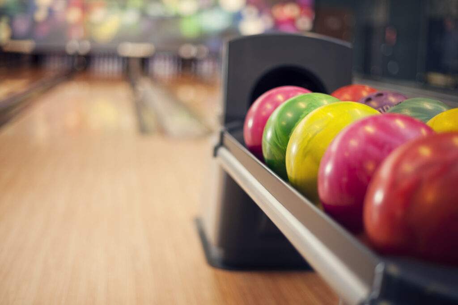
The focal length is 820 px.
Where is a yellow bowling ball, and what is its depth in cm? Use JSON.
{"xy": [318, 141], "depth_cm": 176.6}
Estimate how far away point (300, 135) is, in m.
1.80
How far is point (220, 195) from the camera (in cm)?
251.8
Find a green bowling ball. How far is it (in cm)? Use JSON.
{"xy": [286, 127], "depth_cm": 198.2}
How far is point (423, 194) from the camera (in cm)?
137.9
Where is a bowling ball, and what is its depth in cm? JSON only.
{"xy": [361, 163], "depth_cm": 157.0}
